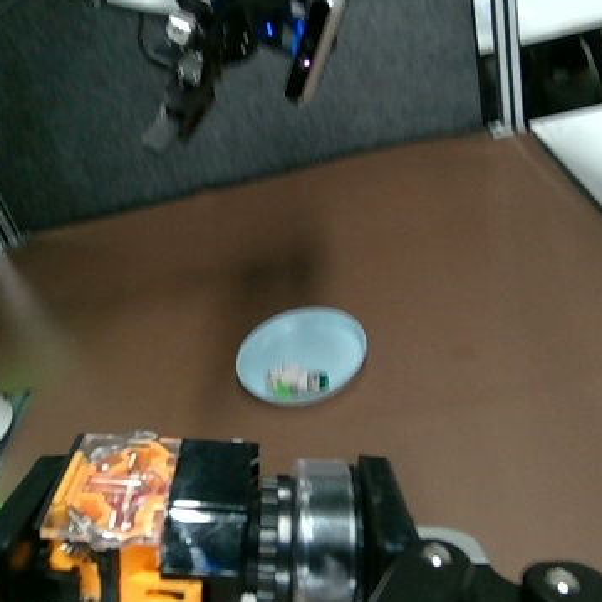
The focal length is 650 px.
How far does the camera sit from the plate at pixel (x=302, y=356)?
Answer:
Its depth is about 0.905 m.
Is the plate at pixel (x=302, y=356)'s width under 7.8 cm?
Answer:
No.
